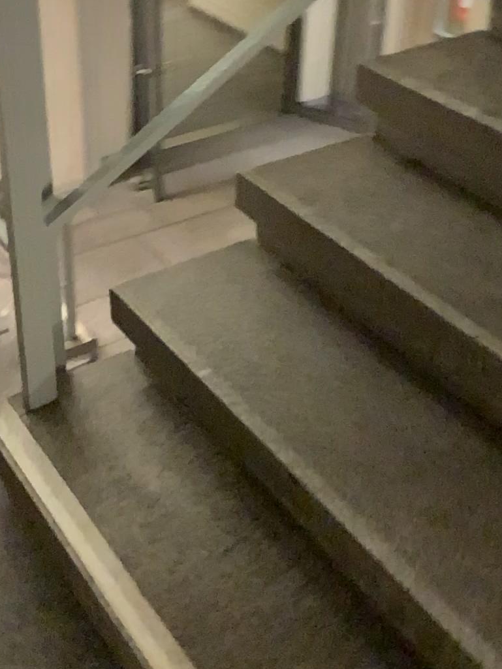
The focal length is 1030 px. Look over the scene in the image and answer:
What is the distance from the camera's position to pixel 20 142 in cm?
166

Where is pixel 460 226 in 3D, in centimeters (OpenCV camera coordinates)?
(36, -19, 180)

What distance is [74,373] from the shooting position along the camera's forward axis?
198cm

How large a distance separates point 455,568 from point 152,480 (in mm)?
539

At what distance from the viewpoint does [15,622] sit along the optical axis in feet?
5.54

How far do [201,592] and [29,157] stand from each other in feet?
2.42

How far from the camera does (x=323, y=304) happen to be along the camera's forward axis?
6.15ft

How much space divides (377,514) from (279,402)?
266 millimetres

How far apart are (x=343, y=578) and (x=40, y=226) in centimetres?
74

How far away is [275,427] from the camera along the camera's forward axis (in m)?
1.61

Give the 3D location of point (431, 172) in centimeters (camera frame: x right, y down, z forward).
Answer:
(34, -30, 195)

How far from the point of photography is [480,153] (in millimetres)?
1800

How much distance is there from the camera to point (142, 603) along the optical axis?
153 centimetres

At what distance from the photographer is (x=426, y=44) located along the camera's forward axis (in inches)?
80.7

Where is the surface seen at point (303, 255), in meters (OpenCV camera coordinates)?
(0.10, -0.14, 1.89)

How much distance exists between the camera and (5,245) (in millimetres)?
1772
